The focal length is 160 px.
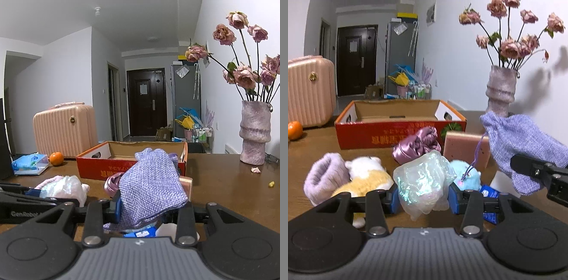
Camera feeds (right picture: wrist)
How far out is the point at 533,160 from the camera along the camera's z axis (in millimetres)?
137

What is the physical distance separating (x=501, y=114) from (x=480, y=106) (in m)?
0.526

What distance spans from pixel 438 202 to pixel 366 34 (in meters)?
4.974

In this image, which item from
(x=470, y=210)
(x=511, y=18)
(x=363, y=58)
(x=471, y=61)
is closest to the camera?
(x=470, y=210)

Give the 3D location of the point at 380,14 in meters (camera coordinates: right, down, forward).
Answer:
(-1.336, -3.580, 3.396)

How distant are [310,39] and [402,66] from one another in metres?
1.852

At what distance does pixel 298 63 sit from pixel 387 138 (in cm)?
40.3

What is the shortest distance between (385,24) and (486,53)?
13.466 ft

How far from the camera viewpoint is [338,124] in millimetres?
332

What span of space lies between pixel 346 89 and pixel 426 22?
126.89 inches

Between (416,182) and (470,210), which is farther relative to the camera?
(416,182)

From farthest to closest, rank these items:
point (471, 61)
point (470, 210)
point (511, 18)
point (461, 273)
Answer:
point (471, 61) → point (511, 18) → point (470, 210) → point (461, 273)

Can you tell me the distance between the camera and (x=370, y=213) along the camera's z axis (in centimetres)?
7.2

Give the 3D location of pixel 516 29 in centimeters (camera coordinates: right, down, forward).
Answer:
(51.0, -64.0, 66.4)

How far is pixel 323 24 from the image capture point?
226.4cm

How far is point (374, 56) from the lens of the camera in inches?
159.44

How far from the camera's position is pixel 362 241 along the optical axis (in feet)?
0.160

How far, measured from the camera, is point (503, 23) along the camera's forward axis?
2.416 feet

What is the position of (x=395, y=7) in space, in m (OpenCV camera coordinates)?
(-0.876, -3.691, 3.284)

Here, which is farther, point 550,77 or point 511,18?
point 511,18

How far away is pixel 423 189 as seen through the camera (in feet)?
0.409

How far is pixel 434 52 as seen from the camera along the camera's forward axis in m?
1.923

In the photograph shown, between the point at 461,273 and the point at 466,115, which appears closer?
the point at 461,273
